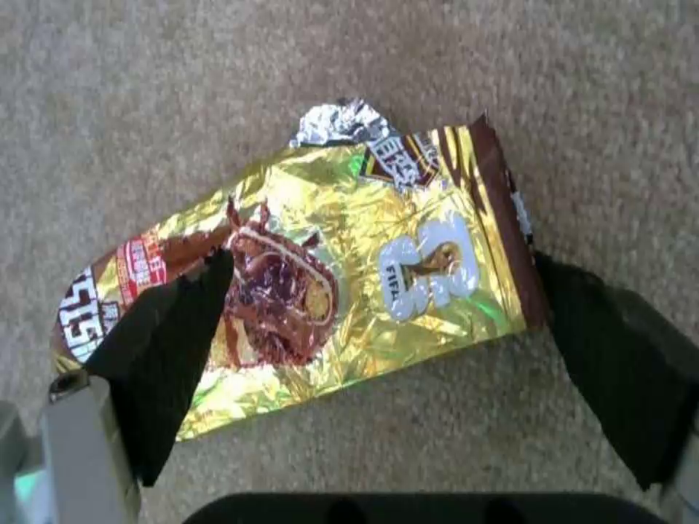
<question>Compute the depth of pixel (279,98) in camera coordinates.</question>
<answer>14.9 centimeters</answer>
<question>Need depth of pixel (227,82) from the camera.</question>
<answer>15.7 centimeters</answer>
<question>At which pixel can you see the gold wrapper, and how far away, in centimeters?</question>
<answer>(327,276), 13.1 centimeters</answer>
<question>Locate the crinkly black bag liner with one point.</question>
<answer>Can't see any crinkly black bag liner</answer>
